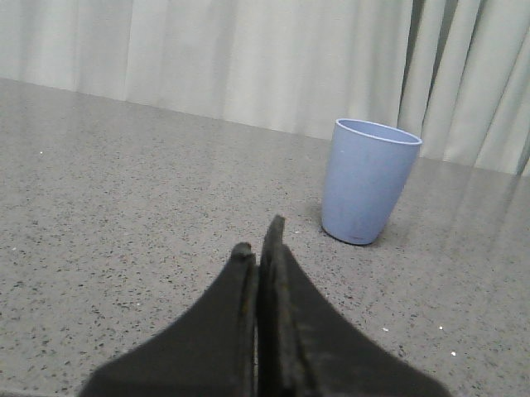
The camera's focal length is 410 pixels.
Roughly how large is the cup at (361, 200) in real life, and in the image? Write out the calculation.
Real span ~ 12.3 cm
Opposite edges: (351, 243), (380, 124)
Span in the image = sqrt((380 - 351)**2 + (243 - 124)**2) = 122 px
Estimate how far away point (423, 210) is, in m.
0.52
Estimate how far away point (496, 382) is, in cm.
24.5
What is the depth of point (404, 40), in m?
0.72
